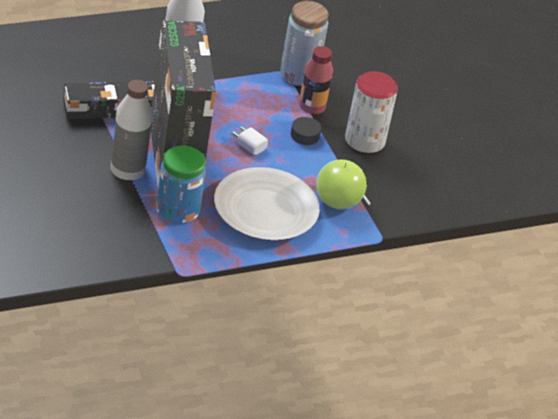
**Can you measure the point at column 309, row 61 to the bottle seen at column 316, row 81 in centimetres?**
roughly 4 centimetres

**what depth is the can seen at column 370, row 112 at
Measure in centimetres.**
roughly 323 centimetres

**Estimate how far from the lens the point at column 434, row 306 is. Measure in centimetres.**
roughly 428 centimetres

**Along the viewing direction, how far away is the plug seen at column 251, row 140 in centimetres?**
roughly 323 centimetres

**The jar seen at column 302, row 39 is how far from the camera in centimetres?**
roughly 332 centimetres

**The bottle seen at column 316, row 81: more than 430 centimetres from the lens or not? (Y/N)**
N

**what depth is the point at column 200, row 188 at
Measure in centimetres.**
roughly 307 centimetres

